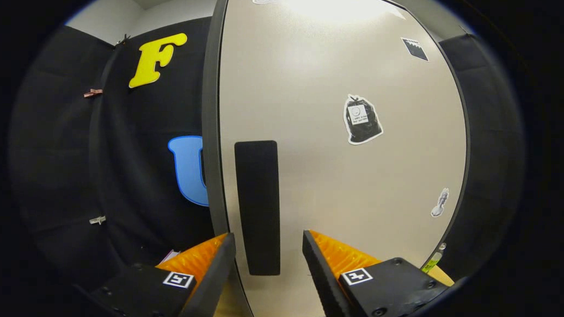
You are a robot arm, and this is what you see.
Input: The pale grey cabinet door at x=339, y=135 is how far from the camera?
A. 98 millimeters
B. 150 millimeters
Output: B. 150 millimeters
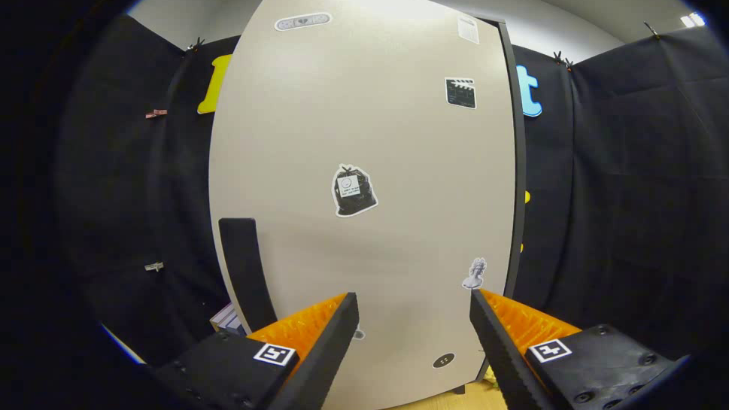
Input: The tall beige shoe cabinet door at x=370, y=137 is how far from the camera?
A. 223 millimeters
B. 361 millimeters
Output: A. 223 millimeters
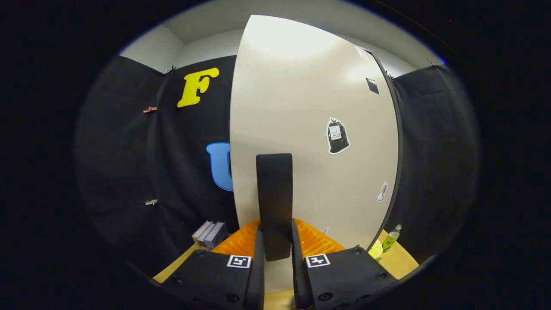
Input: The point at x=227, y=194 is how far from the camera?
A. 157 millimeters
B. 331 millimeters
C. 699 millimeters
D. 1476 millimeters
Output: C. 699 millimeters
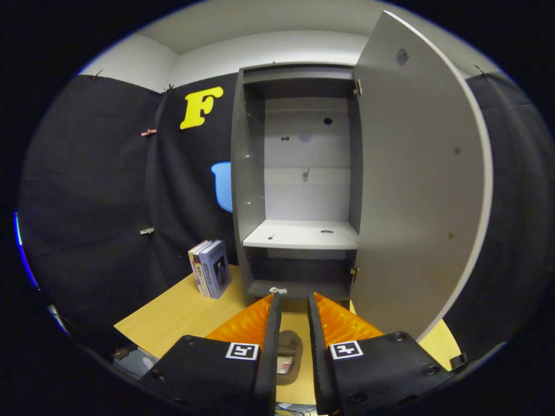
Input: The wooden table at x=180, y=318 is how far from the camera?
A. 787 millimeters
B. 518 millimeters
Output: B. 518 millimeters
